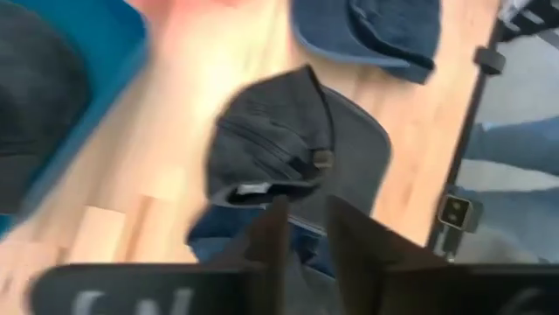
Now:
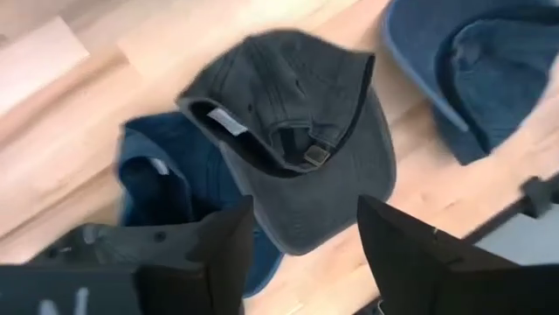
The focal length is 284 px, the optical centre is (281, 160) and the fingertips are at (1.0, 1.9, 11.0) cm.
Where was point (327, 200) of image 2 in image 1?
[353, 182]
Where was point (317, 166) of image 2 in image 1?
[330, 166]
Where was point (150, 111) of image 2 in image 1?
[194, 215]
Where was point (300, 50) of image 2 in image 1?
[257, 98]
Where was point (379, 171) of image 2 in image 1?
[372, 136]
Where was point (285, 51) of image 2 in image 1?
[248, 108]
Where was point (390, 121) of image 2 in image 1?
[352, 94]
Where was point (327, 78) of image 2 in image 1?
[289, 101]
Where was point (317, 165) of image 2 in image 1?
[329, 166]
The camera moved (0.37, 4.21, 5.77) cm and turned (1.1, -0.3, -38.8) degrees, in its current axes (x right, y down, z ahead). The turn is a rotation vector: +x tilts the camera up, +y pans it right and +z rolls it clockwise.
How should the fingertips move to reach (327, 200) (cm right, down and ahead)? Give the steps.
Same point in image 1: (353, 182)
Lens distortion: small
With the camera's turn undone = (353, 182) rotated by (-1.1, 0.3, 38.8) degrees = (323, 228)
Parallax in y = 228 - 200 = 28 px
Pixels from centre = 228 - 160 = 68 px
Depth = (focal length * move down - pixels from centre * move ahead) / parallax = (284 * 4.21 - 68 * 5.77) / 28 = (1195.64 - 392.36) / 28 = 803.28 / 28 = 28.7 cm
Right of the camera: about 4.6 cm
Down from the camera: about 4.2 cm
Offset = (right, down, depth) - fingertips = (4.6, 4.2, 28.7) - (1.0, 1.9, 11.0) = (3.6, 2.3, 17.7) cm
Between the fingers? no
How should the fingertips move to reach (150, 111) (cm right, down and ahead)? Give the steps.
Same point in image 1: (194, 215)
Lens distortion: small
With the camera's turn undone = (194, 215) rotated by (-1.1, 0.3, 38.8) degrees = (178, 154)
Parallax in y = 154 - 111 = 43 px
Pixels from centre = 154 - 160 = -6 px
Depth = (focal length * move down - pixels from centre * move ahead) / parallax = (284 * 4.21 - (-6) * 5.77) / 43 = (1195.64 - (-34.62)) / 43 = 1230.26 / 43 = 28.6 cm
Right of the camera = (x - centre x) * depth / focal length = (150 - 281) * 28.6 / 284 = -13.2 cm
Down from the camera = (y - centre y) * depth / focal length = (111 - 160) * 28.6 / 284 = -4.9 cm
Offset = (right, down, depth) - fingertips = (-13.2, -4.9, 28.6) - (1.0, 1.9, 11.0) = (-14.2, -6.8, 17.6) cm
Between the fingers? no
